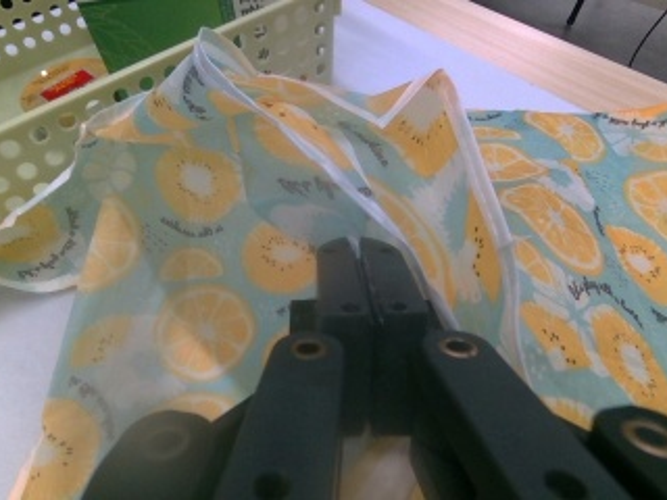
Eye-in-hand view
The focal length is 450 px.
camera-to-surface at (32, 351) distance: 22.1cm
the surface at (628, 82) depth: 36.4cm
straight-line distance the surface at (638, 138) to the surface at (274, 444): 31.6cm
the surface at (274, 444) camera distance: 5.2cm
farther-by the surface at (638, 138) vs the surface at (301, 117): 12.4cm
